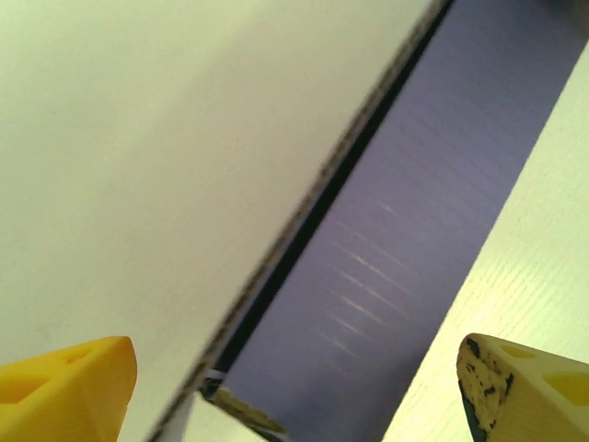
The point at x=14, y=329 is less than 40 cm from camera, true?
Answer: yes
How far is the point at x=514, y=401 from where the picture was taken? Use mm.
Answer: 71 mm
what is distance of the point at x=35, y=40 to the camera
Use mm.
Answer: 201 mm
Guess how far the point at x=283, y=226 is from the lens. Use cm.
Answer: 19.0 cm
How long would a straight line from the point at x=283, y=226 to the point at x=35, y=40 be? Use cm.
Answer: 17.5 cm
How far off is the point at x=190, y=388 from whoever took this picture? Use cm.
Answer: 17.4 cm
